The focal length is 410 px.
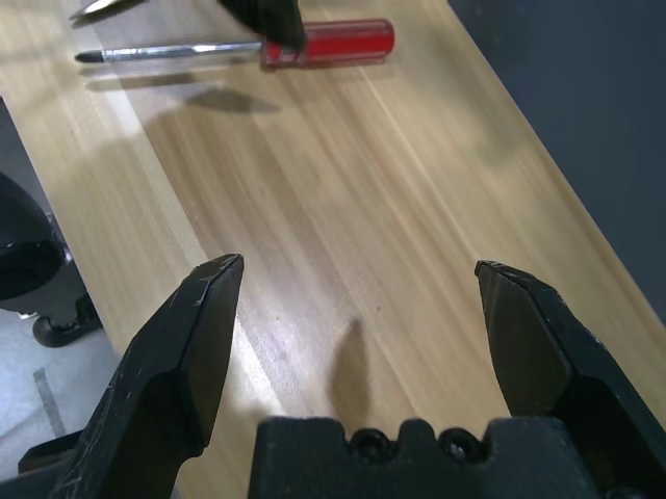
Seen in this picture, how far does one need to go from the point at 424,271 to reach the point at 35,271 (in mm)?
393

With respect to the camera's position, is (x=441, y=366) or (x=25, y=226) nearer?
(x=441, y=366)

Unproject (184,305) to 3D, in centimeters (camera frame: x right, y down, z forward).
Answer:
(-3.1, 1.3, 9.1)

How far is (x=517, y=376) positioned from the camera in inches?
3.85

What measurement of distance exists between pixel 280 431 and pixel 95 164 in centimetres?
18.9

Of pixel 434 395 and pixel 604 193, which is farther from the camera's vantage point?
pixel 604 193

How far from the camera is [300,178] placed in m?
0.227

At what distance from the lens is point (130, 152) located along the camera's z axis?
209 millimetres

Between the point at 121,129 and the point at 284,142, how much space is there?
0.085m

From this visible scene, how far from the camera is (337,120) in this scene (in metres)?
0.248

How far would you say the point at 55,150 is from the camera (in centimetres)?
20.0

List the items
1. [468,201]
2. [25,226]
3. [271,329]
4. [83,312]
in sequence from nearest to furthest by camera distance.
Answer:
[271,329] < [468,201] < [25,226] < [83,312]

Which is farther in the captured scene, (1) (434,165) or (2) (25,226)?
(2) (25,226)

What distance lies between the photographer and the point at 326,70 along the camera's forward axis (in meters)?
0.259

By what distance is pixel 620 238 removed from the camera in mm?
264

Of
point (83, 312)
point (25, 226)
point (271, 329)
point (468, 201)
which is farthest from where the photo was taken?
point (83, 312)

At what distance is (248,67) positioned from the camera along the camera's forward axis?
0.245m

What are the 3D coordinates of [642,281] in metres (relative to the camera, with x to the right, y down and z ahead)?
(0.202, 0.022, 0.260)

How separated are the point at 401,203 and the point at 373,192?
1.8cm

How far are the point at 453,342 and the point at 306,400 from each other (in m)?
0.083

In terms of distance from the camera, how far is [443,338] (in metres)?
0.215

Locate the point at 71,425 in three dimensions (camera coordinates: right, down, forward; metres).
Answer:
(-0.394, 0.278, 0.632)

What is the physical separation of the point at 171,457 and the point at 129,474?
1.5 centimetres
